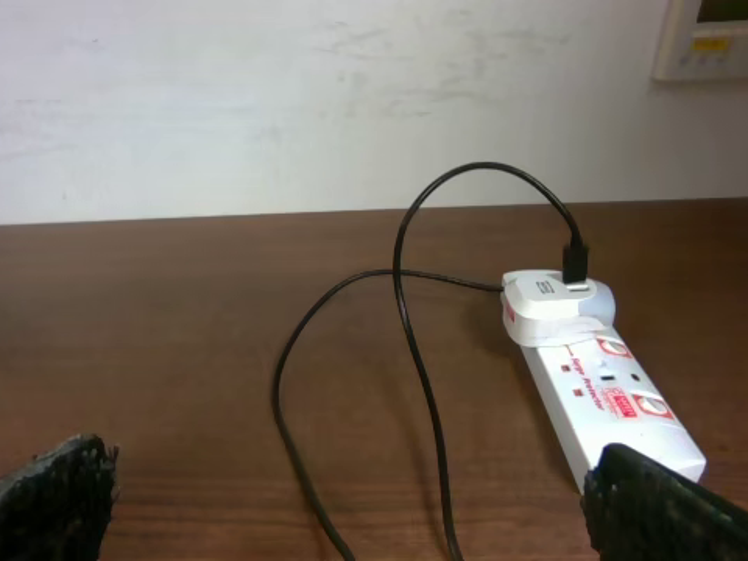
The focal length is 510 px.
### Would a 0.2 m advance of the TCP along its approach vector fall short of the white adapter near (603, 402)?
no

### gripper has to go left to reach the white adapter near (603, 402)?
no

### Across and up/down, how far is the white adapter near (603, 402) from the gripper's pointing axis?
right 0.144 m, down 0.117 m

